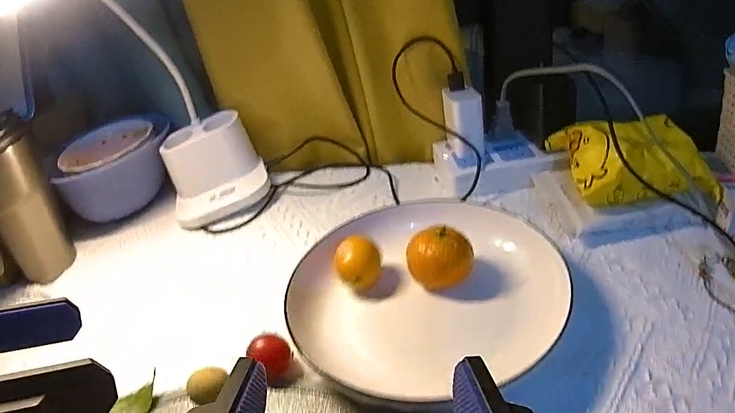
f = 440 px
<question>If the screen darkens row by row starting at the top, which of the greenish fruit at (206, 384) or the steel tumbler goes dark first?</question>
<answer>the steel tumbler</answer>
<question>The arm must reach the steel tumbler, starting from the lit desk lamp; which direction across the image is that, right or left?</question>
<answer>left</answer>
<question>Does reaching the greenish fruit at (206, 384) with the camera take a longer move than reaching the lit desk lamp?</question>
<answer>no</answer>
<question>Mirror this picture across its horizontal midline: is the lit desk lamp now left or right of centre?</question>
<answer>left</answer>
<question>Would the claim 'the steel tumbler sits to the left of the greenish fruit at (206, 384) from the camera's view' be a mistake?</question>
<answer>no</answer>
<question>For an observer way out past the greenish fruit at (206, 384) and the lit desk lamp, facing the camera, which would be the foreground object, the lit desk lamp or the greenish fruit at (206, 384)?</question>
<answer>the lit desk lamp</answer>
